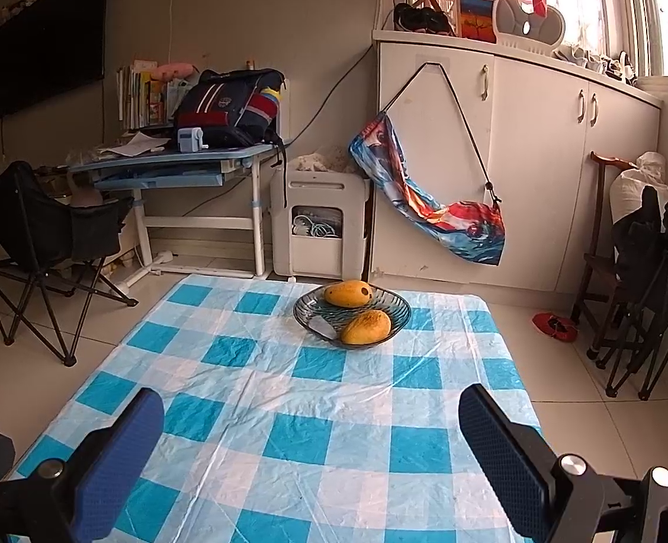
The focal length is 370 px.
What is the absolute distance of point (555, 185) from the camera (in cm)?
114.6

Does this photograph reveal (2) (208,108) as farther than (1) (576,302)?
No

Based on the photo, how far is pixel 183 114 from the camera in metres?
1.05

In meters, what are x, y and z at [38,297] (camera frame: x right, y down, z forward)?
(-1.364, 0.101, 1.281)

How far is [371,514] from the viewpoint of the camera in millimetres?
231

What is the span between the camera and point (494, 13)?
1116mm

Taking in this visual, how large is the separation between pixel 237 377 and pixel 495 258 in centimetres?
111.3

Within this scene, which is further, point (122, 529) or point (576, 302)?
point (576, 302)

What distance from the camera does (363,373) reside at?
1.279 ft

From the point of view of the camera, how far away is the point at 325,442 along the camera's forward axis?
0.30 meters

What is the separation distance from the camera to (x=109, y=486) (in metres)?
0.07

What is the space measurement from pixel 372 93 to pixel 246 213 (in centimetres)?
73.9

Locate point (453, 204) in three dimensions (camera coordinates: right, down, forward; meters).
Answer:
(0.421, -0.235, 1.219)

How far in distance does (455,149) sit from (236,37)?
3.344 feet

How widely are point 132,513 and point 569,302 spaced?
1602 millimetres

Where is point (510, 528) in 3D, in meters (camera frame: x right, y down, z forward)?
(0.140, 0.193, 0.204)

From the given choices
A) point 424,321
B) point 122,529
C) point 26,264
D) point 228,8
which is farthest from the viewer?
point 228,8

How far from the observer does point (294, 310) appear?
1.530 ft

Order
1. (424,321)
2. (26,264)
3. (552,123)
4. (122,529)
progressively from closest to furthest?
(122,529), (424,321), (26,264), (552,123)

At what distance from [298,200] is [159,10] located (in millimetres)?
1184

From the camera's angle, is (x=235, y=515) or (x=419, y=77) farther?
(x=419, y=77)

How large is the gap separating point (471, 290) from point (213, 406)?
123.8 centimetres

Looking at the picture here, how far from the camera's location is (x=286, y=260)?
1.42 meters
